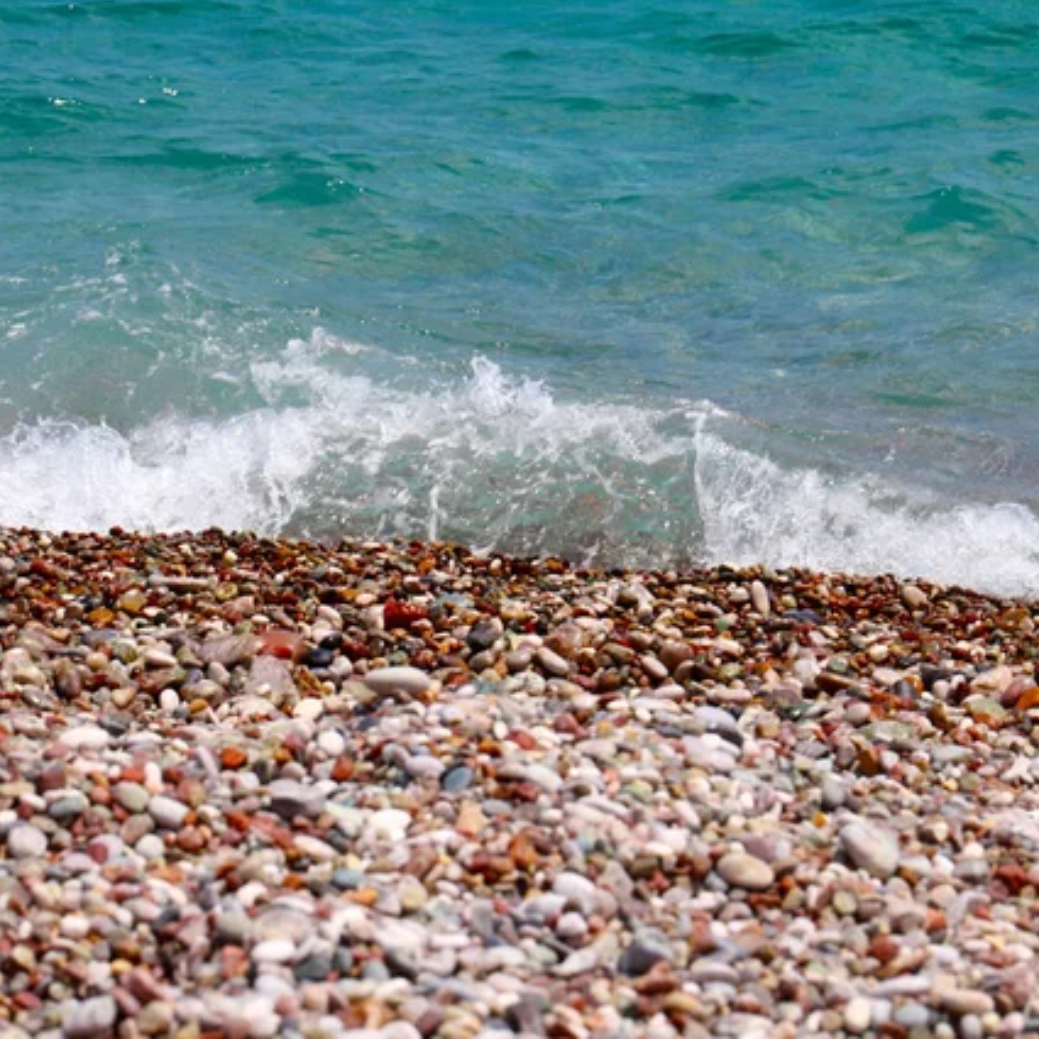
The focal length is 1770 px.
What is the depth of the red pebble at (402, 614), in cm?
613.3
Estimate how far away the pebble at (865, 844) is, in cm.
449.2
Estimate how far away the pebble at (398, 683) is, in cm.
545.3
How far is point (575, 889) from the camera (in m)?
4.234
